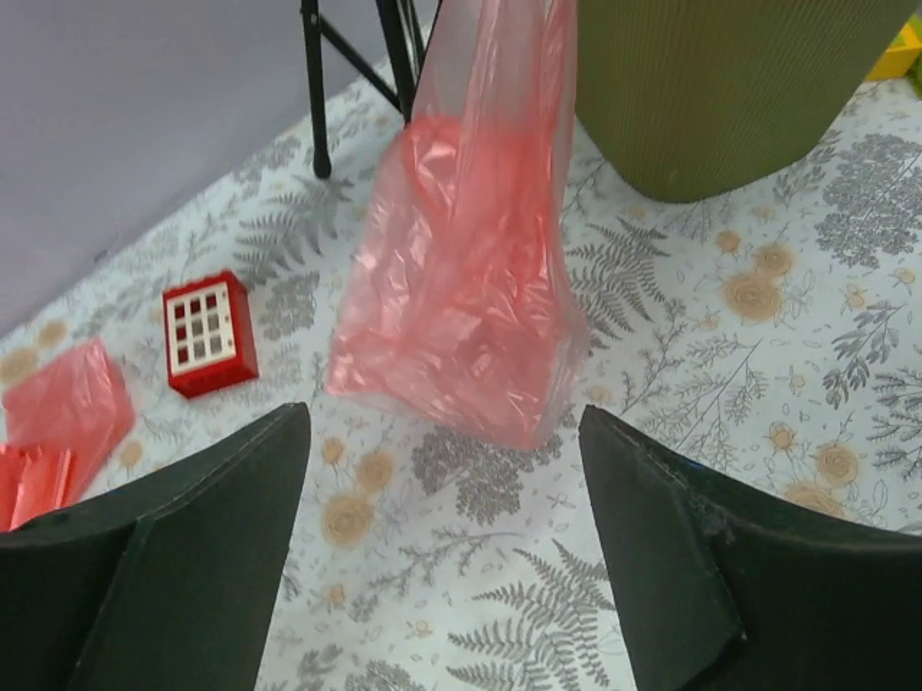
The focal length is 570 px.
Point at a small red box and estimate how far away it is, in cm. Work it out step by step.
Position in the image: (206, 313)
Edge pixels: (166, 340), (251, 328)
Apparent size = sqrt((251 - 166)^2 + (340 - 328)^2) = 86 px
True size: about 6.9 cm
Depth = focal length * true size / apparent size = 570 * 6.9 / 86 = 45.7 cm
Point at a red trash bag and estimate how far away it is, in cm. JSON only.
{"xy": [72, 406], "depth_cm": 47.9}
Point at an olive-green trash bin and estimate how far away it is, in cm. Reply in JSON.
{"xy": [706, 94], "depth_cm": 39.5}
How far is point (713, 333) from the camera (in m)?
0.45
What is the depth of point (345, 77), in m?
0.63
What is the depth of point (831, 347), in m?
0.43
